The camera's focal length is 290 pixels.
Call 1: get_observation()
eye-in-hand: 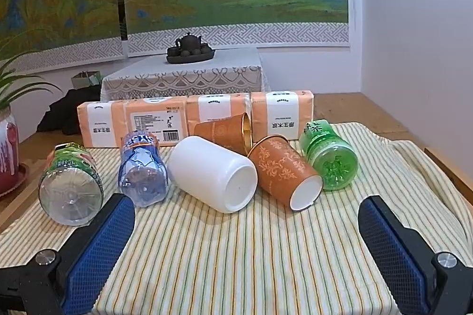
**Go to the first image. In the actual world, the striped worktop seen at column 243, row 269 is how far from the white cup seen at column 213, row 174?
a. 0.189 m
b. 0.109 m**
b

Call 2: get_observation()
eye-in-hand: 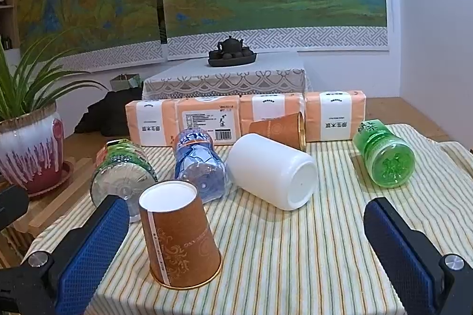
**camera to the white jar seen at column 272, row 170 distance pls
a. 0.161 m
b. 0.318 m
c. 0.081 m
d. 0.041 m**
b

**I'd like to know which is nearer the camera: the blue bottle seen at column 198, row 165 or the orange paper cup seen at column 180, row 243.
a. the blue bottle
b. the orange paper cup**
b

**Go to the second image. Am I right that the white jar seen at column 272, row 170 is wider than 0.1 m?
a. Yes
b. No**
b

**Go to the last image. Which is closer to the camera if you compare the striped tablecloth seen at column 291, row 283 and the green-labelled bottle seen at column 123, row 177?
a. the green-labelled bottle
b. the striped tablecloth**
b

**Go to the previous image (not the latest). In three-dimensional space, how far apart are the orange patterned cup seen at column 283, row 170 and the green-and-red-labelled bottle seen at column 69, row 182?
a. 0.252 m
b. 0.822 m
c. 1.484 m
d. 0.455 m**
a

